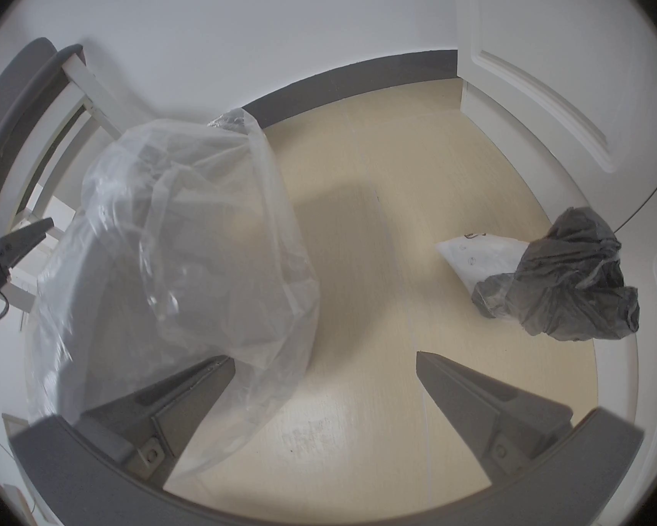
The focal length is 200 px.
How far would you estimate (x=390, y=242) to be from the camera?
27.1 centimetres

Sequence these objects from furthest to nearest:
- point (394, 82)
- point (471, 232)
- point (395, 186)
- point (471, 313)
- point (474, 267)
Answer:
point (394, 82), point (395, 186), point (471, 232), point (471, 313), point (474, 267)

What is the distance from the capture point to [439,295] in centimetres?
22.7

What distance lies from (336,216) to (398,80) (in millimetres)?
476

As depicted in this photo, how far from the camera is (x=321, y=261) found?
29.0cm

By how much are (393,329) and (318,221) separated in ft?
0.652

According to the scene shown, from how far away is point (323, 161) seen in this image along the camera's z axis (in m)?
0.372

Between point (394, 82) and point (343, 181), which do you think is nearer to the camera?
point (343, 181)

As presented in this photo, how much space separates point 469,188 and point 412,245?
0.479 ft

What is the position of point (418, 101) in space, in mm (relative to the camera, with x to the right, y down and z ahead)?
(229, -400, 379)

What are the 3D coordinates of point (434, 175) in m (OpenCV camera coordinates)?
(0.179, -0.145, 0.292)

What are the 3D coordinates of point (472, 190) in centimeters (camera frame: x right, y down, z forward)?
(23.1, -11.4, 26.3)

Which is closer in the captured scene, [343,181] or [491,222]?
[491,222]

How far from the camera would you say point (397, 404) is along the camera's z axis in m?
0.194

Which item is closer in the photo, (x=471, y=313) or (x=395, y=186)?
(x=471, y=313)

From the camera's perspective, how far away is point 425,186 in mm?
289

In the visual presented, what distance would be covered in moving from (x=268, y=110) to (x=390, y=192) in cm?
44.8

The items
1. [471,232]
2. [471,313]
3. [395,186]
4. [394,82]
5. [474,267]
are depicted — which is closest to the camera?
[474,267]

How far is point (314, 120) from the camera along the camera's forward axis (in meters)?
0.448

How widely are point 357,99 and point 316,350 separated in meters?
0.601

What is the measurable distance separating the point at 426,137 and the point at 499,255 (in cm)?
29.8

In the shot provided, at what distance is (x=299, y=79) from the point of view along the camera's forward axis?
1.300 feet

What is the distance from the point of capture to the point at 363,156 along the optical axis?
1.144 ft
